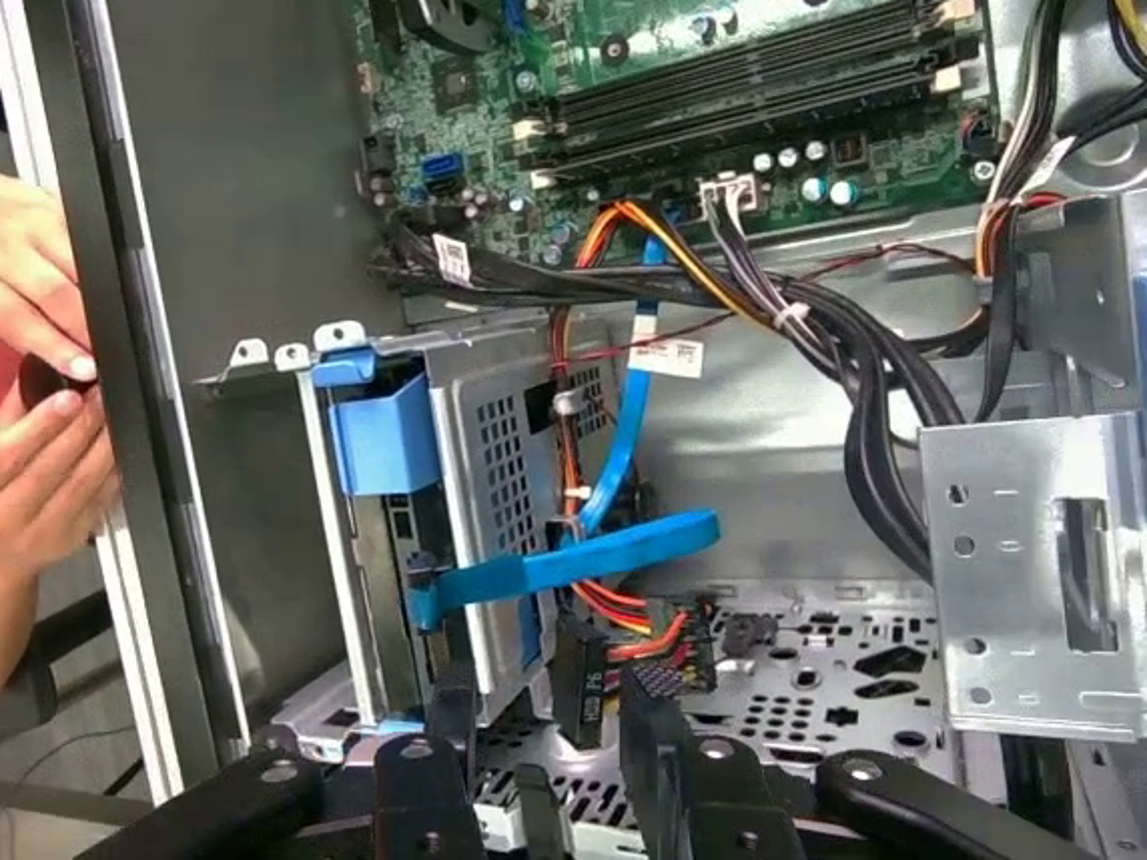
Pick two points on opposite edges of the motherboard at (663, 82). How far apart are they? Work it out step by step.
Real span ≈ 24.9 cm
Opposite edges: (359, 82), (991, 82)
Span in pixels = 991 − 359 = 632 px
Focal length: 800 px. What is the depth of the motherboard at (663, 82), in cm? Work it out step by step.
Distance = focal length × real span ÷ span in pixels = 800 × 24.9 ÷ 632 = 31.5 cm
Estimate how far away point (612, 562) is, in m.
0.177
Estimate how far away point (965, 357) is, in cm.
23.4
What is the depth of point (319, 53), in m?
0.342
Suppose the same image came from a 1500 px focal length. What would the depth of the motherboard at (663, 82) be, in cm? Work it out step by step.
Distance = focal length × real span ÷ span in pixels = 1500 × 24.9 ÷ 632 = 59.1 cm
